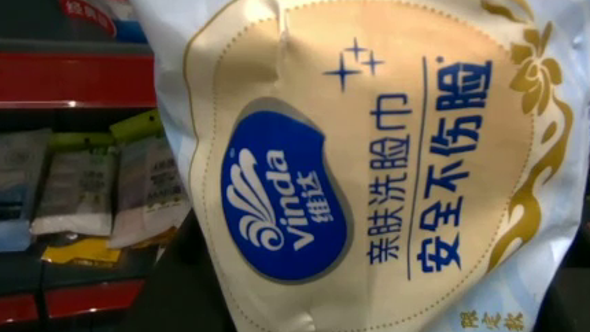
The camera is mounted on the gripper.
how much deeper in the frame is the surface at column 59, row 222 than the surface at column 24, row 37
Reply in plain English.
Compared with the surface at column 24, row 37, the surface at column 59, row 222 is farther from the lens by 13 inches.
Is the surface at column 110, row 154 less than 14 inches from the camera? Write 1 for yes and 0 for no.
0
Estimate how far from the lens the surface at column 126, row 213 is. Reply in plain English.
From the look of it, the surface at column 126, row 213 is 26 inches from the camera.
What's the camera's distance to the surface at column 121, row 62? Reply in plain English.
The surface at column 121, row 62 has a depth from the camera of 13 inches.
Tell me if the surface at column 110, row 202 is beyond 46 inches from the camera. Write 1 for yes and 0 for no.
0
Camera distance of the surface at column 83, row 132? Reply in plain English.
The estimated depth of the surface at column 83, row 132 from the camera is 29 inches.
